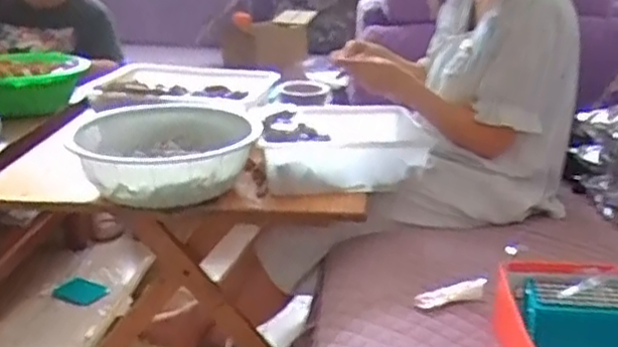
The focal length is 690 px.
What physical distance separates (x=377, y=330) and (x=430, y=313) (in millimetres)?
83

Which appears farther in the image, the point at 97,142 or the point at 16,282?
the point at 16,282

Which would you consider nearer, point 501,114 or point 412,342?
point 412,342

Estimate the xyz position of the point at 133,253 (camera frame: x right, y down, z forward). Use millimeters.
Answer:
(-552, 254, 2224)

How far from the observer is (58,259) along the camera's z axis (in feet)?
7.121

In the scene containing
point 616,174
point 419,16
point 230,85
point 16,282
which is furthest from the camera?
point 16,282

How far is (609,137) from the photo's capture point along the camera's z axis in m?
1.487

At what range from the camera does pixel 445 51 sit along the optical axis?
4.385ft

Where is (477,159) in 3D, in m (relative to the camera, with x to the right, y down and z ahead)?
(0.335, -0.028, 1.364)

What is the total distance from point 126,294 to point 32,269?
0.455 meters

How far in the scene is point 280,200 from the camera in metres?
1.234

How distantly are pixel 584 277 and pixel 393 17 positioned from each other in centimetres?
123.3

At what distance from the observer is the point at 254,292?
4.960 ft

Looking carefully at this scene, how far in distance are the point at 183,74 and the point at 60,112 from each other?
387 mm

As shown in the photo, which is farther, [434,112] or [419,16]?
[419,16]

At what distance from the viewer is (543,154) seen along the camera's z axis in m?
1.396

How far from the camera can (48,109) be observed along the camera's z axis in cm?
182.9

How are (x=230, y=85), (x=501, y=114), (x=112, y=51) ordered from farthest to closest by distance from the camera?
1. (x=112, y=51)
2. (x=230, y=85)
3. (x=501, y=114)

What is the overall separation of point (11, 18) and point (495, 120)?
160.5 cm

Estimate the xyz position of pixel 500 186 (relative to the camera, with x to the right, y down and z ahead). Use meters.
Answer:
(0.384, 0.026, 1.371)

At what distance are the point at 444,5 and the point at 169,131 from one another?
0.700 metres

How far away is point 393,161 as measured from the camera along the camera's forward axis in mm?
1280

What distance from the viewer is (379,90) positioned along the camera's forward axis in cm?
141.9
